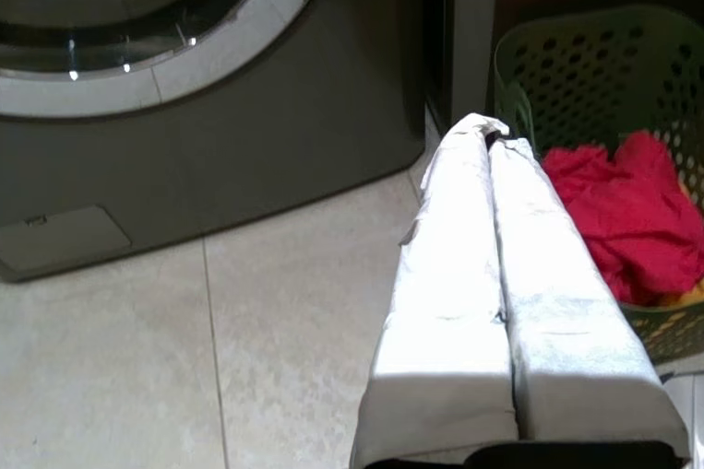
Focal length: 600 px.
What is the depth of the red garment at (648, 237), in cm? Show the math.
Physical size ≈ 20.9 cm
Edges: (599, 147), (678, 293)
Apparent size = √((678 − 599)² + (293 − 147)²) = 166 px
Depth = focal length × physical size ÷ apparent size = 600 × 20.9 ÷ 166 = 75.5 cm
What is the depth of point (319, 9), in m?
0.667
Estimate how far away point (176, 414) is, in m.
0.757
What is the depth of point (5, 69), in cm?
58.8
